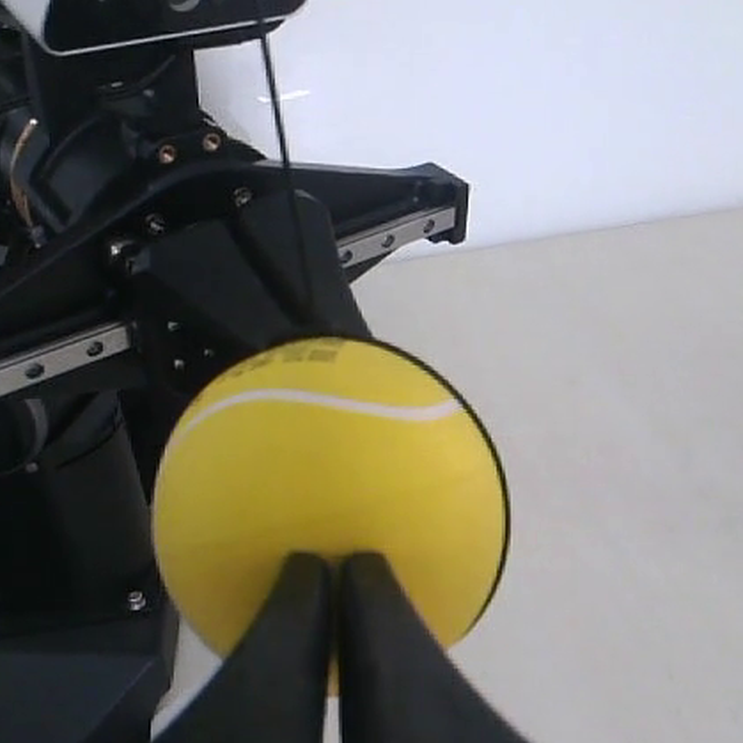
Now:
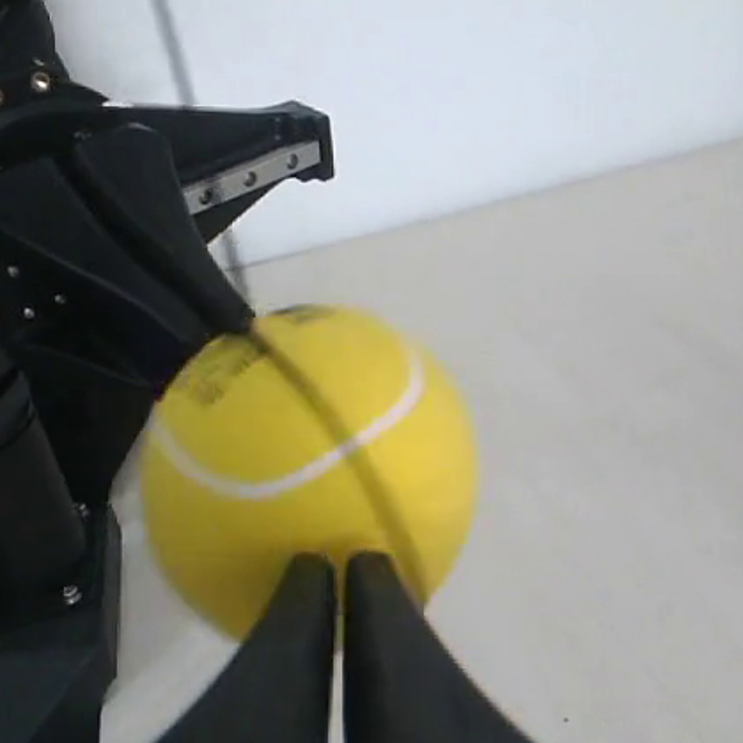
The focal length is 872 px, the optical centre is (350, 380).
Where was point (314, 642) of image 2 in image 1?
on the gripper
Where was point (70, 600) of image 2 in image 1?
[134, 605]
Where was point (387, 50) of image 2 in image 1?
[509, 65]
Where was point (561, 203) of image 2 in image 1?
[672, 237]
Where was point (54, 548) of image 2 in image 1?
[124, 553]
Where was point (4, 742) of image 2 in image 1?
[57, 742]
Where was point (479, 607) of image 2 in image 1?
[542, 675]
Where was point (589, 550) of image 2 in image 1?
[664, 630]
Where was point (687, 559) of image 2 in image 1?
out of view
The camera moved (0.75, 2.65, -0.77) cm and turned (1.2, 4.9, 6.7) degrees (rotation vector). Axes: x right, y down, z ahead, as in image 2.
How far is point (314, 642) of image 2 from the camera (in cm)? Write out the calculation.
Same point in image 1: it moves with the camera, so can't triangulate
Depth ≈ 9.1 cm
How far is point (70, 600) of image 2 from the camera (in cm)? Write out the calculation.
Same point in image 1: (134, 605)
Lens distortion: small
With the camera's turn undone = (134, 605) rotated by (-1.2, -4.9, -6.7) degrees = (82, 659)
Disparity in y = 659 - 600 = 59 px
Pixels from centre = 659 - 380 = 279 px
Depth = (focal length · move down - pixels from centre · move ahead) / disparity = (872 · 2.65 - 279 · (-0.77)) / 59 = (2310.8 - (-214.83)) / 59 = 2525.63 / 59 = 42.8 cm
